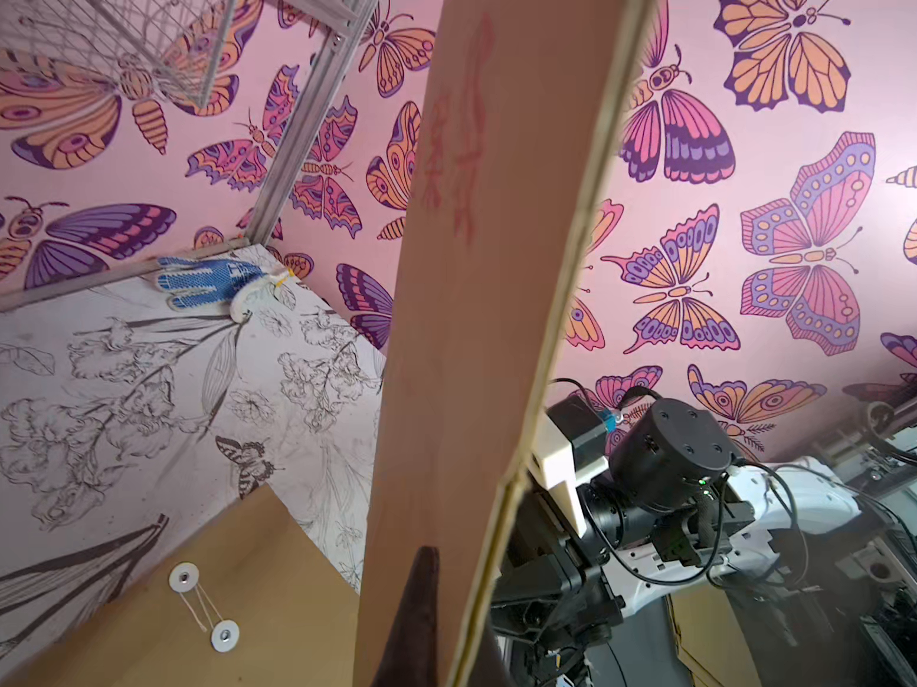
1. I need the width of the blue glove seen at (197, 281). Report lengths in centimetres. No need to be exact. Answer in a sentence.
To fit around the blue glove seen at (197, 281), the fingers should spread 7 cm.
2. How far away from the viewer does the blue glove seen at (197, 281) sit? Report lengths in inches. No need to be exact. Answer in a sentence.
The camera is separated from the blue glove seen at (197, 281) by 24 in.
